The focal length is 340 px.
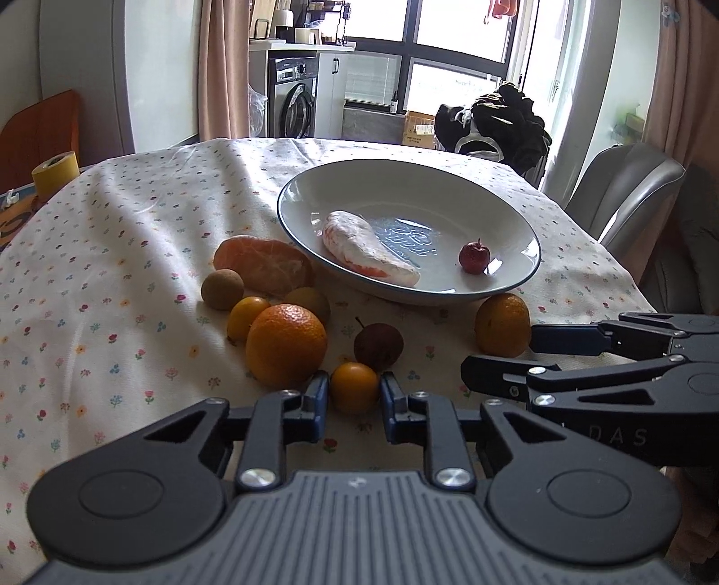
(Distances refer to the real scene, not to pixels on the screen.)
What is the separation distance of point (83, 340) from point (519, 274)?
298 millimetres

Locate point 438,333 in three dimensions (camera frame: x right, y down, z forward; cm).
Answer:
(5.0, 2.0, 19.8)

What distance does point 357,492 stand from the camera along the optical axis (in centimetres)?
5.4

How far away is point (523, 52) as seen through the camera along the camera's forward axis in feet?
5.54

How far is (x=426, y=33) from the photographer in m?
1.96

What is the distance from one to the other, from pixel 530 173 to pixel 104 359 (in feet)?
4.48

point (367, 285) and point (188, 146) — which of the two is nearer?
point (367, 285)

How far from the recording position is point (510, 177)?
1.523 ft

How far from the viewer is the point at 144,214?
0.27m

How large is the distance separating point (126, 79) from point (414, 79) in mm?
2348

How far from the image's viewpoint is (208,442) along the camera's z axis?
0.229 ft

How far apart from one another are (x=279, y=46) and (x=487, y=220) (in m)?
1.54

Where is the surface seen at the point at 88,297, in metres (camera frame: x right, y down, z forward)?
(-0.197, -0.002, 0.189)

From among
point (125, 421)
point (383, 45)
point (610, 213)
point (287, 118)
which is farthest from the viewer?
point (383, 45)

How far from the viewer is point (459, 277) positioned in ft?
0.79

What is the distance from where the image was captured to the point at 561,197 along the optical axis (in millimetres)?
1100

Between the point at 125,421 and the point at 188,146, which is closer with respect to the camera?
the point at 125,421

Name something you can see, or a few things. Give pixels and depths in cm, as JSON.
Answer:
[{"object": "flowered tablecloth", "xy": [113, 252], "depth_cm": 22.7}, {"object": "dark plum", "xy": [377, 345], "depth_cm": 17.1}, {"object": "grey chair", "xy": [624, 189], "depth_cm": 78.7}, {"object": "white bowl", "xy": [516, 225], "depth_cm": 26.2}, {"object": "small orange kumquat", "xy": [354, 387], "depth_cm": 14.6}]
